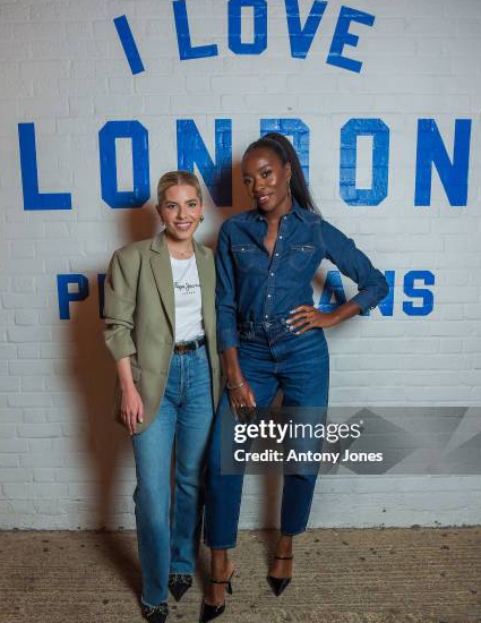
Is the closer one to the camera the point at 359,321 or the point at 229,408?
the point at 229,408

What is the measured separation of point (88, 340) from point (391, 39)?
2.07 metres

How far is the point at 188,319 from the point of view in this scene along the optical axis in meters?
2.32

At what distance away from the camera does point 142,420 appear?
2252 mm

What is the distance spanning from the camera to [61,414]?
3.06 meters

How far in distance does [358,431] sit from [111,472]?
1.33 m

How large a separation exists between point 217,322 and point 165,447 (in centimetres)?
55

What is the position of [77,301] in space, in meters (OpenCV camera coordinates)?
(-0.82, -0.05, 2.94)

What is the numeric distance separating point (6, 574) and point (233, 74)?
8.51ft

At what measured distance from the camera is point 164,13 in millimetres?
2752

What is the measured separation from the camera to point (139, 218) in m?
2.87

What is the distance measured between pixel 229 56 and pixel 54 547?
2576mm

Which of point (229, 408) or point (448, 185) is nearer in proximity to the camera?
point (229, 408)

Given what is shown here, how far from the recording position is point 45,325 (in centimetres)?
298

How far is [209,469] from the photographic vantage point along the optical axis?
2.45m

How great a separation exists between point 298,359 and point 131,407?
2.33ft

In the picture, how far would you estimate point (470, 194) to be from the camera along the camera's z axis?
2.94 meters

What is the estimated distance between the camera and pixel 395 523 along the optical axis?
3174mm

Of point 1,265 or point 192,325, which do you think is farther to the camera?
point 1,265

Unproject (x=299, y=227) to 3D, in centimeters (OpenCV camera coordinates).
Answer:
(24, -35, 245)

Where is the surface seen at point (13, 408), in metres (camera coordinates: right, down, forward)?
(-1.19, 0.51, 3.05)
